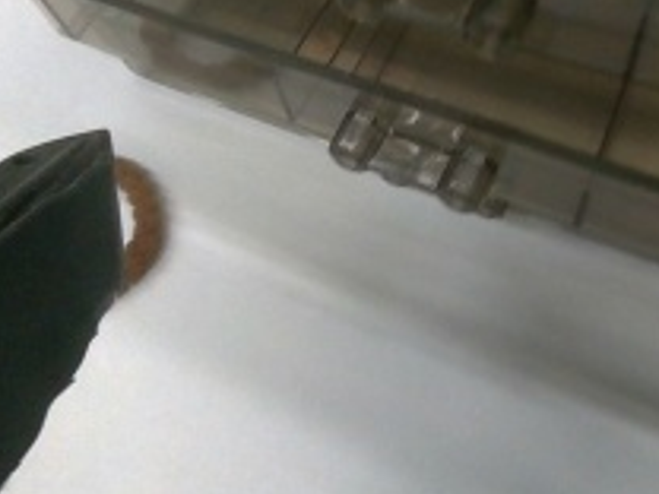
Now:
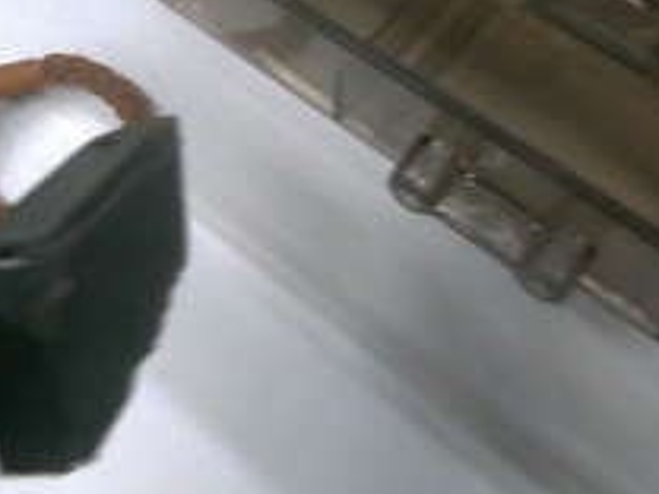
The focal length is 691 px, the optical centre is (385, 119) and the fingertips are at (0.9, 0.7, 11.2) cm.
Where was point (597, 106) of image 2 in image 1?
[508, 72]
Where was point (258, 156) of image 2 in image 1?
[246, 193]
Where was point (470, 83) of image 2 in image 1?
[398, 83]
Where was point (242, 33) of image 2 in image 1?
[202, 76]
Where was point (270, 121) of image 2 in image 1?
[249, 162]
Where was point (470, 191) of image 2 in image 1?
[394, 145]
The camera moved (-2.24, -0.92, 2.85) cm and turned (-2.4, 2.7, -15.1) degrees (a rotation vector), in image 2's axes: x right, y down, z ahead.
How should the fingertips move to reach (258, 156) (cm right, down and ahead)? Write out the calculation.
Match in image 1: (246, 193)
Lens distortion: small
With the camera's turn undone = (246, 193) rotated by (2.4, -2.7, 15.1) degrees = (202, 121)
Disparity in x = 202 - 258 = -56 px
Pixels from centre = 202 - 385 = -183 px
Depth = (focal length * move right - pixels from centre * move ahead) / disparity = (691 * (-2.24) - (-183) * 2.85) / (-56) = (-1547.84 - (-521.55)) / (-56) = -1026.29 / (-56) = 18.3 cm
Right of the camera = (x - centre x) * depth / focal length = (258 - 385) * 18.3 / 691 = -3.4 cm
Down from the camera = (y - centre y) * depth / focal length = (156 - 119) * 18.3 / 691 = 1.0 cm
From the fingertips = (right, down, depth) - fingertips = (-3.4, 1.0, 18.3) - (0.9, 0.7, 11.2) = (-4.3, 0.3, 7.1) cm
If I closed now, would that point be between the fingertips? no
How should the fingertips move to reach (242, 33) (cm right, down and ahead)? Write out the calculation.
Match in image 1: (202, 76)
Lens distortion: small
With the camera's turn undone = (202, 76) rotated by (2.4, -2.7, 15.1) degrees = (188, -5)
Disparity in x = 188 - 242 = -54 px
Pixels from centre = 188 - 385 = -197 px
Depth = (focal length * move right - pixels from centre * move ahead) / disparity = (691 * (-2.24) - (-197) * 2.85) / (-54) = (-1547.84 - (-561.45)) / (-54) = -986.39 / (-54) = 18.3 cm
Right of the camera = (x - centre x) * depth / focal length = (242 - 385) * 18.3 / 691 = -3.8 cm
Down from the camera = (y - centre y) * depth / focal length = (33 - 119) * 18.3 / 691 = -2.3 cm
From the fingertips = (right, down, depth) - fingertips = (-3.8, -2.3, 18.3) - (0.9, 0.7, 11.2) = (-4.7, -3.0, 7.1) cm
If I closed now, would that point be between the fingertips? no
